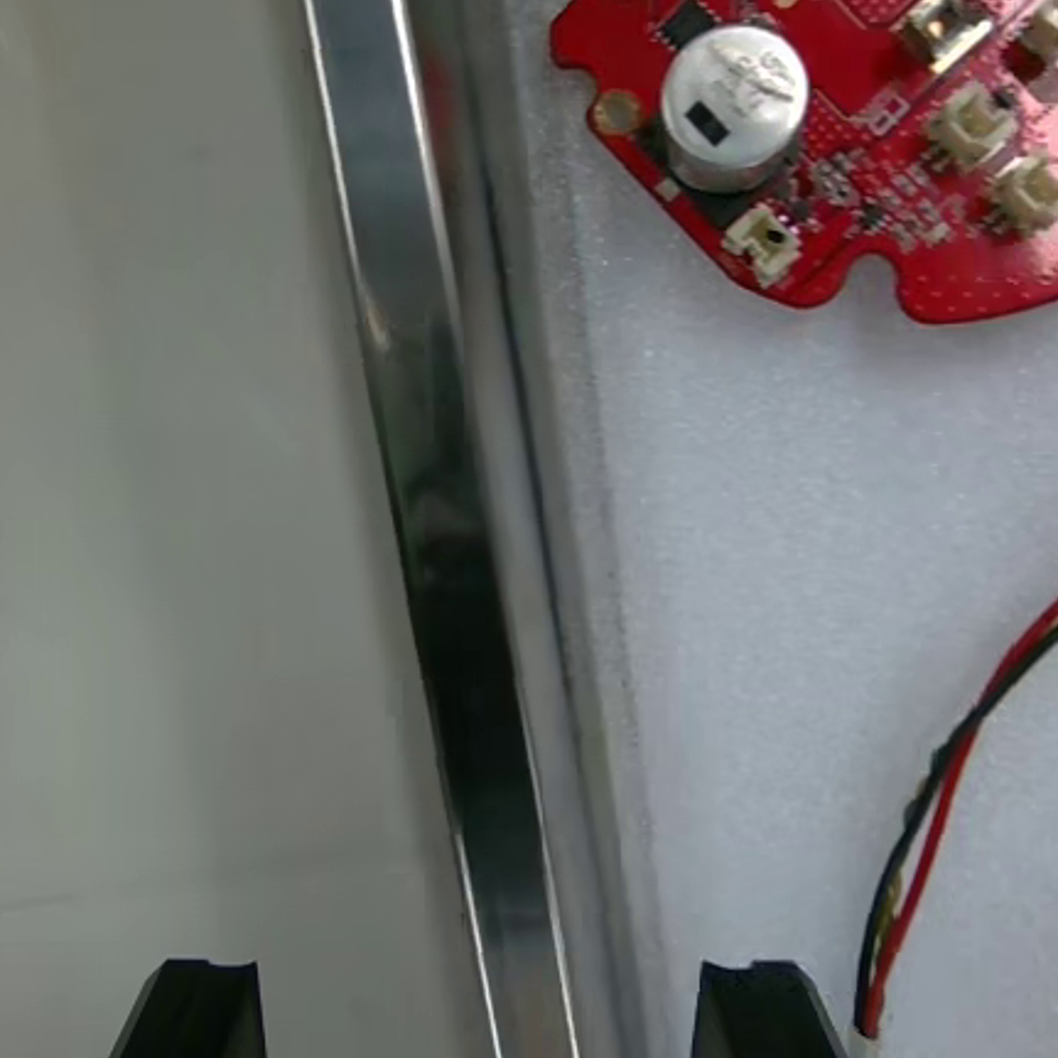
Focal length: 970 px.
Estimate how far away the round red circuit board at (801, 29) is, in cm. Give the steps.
Real span ≈ 5.5 cm
Edge pixels: (553, 29), (1017, 29)
Span in the image = 1017 - 553 = 464 px
Distance from the camera = focal length * real span / span in the image = 970 * 5.5 / 464 = 11.5 cm
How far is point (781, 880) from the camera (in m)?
0.15
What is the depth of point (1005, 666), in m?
0.14
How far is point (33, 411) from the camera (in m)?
0.14
